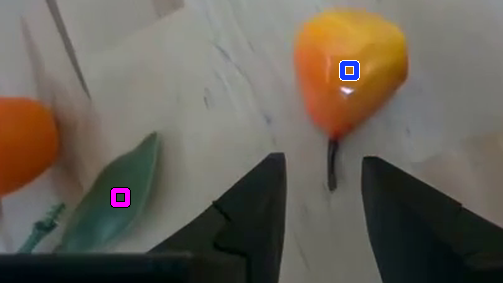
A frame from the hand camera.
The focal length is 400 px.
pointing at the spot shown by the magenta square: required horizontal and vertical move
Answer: The move is 6.3 cm left and 1.7 cm down.
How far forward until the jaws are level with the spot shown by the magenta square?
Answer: Approximately 1.3 cm.
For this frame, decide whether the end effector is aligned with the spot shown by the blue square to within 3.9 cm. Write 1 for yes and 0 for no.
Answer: 1
